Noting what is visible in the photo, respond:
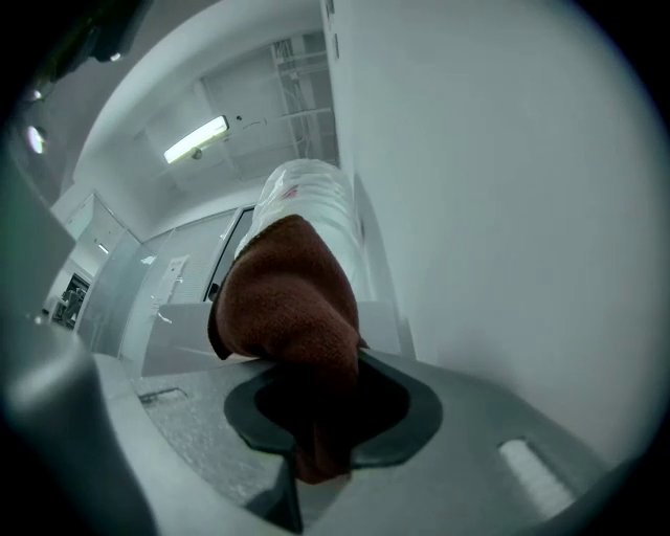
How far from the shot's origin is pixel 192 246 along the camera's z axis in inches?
52.95

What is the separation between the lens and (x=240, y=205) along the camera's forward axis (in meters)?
1.65

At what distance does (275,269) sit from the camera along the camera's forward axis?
0.280 ft

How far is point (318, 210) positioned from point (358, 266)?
117 mm

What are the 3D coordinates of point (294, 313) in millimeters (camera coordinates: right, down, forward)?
(-21, 22, 76)

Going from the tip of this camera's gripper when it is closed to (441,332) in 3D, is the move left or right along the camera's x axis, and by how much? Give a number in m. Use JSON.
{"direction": "right", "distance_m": 0.063}

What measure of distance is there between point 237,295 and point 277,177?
1.281 ft

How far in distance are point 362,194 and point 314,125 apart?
6.991 feet

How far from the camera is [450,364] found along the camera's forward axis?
0.202 feet

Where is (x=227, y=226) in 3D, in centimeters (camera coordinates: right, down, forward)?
(-111.8, -43.2, 140.8)

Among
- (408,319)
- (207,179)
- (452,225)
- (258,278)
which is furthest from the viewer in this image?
(207,179)

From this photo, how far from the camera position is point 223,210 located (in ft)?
5.43

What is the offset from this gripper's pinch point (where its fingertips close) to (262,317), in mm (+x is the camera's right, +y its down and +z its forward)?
(-31, -28, -33)

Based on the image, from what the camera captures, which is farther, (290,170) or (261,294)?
(290,170)

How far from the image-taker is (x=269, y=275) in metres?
0.08

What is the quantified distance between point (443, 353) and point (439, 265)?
0.05 meters

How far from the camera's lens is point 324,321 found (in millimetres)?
80

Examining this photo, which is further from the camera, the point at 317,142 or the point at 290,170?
the point at 317,142

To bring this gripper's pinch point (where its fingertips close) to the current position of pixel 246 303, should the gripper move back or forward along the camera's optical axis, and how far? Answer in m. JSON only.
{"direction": "back", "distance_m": 0.032}

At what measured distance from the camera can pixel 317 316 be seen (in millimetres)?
80

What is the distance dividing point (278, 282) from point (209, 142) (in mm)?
2954

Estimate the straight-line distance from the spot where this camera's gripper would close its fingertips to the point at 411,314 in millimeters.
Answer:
67

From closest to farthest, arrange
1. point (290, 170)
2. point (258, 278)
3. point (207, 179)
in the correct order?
point (258, 278), point (290, 170), point (207, 179)

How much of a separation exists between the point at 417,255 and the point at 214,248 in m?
1.69

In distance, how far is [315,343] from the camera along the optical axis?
0.248 ft

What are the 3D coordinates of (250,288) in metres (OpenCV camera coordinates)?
(-0.046, 0.010, 0.078)

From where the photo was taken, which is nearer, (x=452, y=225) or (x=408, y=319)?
(x=452, y=225)
